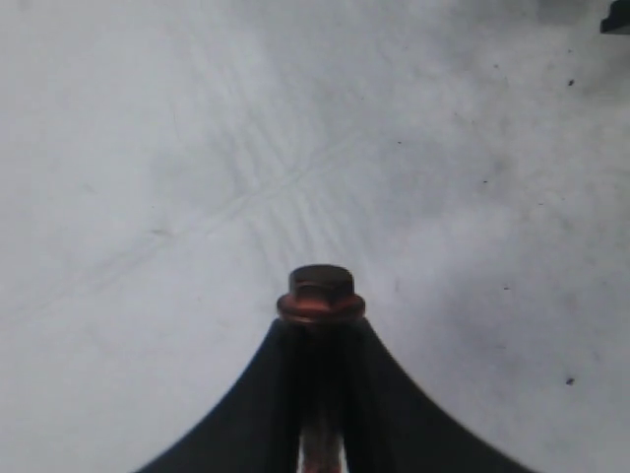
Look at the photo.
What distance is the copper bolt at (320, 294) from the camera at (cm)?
Somewhere near 10.5 cm.
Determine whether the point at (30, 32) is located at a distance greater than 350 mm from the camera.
No
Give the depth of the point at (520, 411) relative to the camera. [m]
Maybe 0.235 m.
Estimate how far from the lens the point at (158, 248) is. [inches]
The depth is 10.0 in.
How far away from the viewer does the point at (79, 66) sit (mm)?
It's roughly 266 mm from the lens.
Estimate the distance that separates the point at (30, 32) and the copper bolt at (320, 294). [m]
~0.257 m
